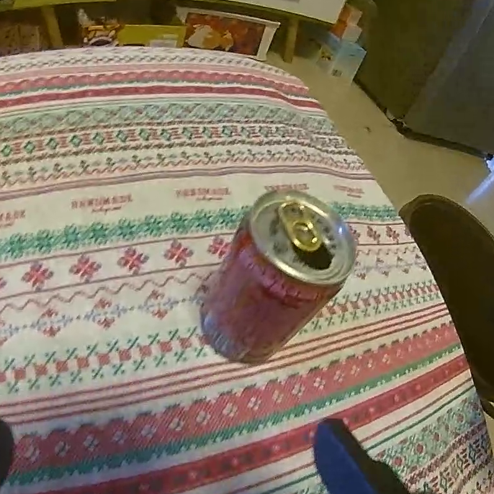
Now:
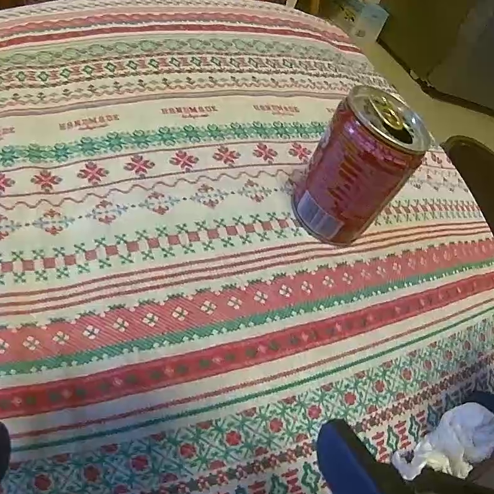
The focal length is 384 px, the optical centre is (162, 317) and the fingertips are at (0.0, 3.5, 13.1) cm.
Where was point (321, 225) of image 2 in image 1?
[228, 346]
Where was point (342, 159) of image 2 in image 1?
[240, 290]
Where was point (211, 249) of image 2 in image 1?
[101, 377]
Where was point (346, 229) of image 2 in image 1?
[258, 348]
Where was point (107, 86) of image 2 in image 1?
[21, 172]
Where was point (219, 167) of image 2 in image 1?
[122, 275]
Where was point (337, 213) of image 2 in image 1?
[240, 340]
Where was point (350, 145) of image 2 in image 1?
[247, 276]
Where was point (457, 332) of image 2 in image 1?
[387, 448]
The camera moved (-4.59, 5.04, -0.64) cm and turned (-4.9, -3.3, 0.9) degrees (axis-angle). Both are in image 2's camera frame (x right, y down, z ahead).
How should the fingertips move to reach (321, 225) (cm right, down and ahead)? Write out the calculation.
In image 1: (228, 346)
Lens distortion: too large to triangulate
Depth by eye: about 20.0 cm
Right of the camera: about 9.1 cm
Down from the camera: about -5.2 cm
From the fingertips = (right, down, depth) - fingertips = (9.1, -5.2, 20.0) - (0.0, 3.5, 13.1) = (9.1, -8.7, 6.9) cm
Between the fingers? no
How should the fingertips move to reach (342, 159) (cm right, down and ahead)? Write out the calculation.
In image 1: (240, 290)
Lens distortion: too large to triangulate
Depth by eye: about 15.8 cm
Right of the camera: about 8.7 cm
Down from the camera: about -7.6 cm
From the fingertips = (right, down, depth) - fingertips = (8.7, -7.6, 15.8) - (0.0, 3.5, 13.1) = (8.7, -11.1, 2.7) cm
Between the fingers? no
